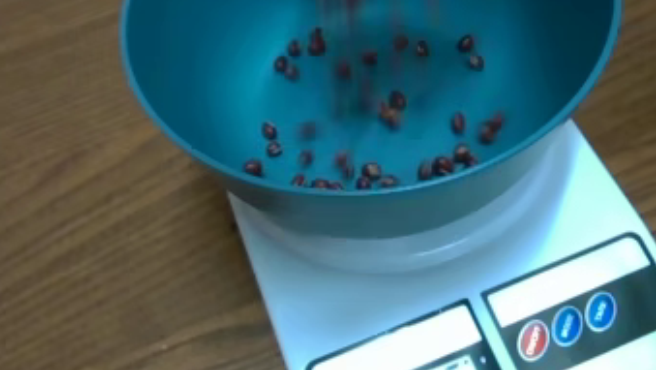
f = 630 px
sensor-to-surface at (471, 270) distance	24.0 centimeters
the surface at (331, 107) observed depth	28.2 centimeters
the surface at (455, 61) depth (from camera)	28.2 centimeters
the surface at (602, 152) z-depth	28.5 centimeters
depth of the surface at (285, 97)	28.5 centimeters
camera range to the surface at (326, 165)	26.8 centimeters
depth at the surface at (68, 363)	27.0 centimeters
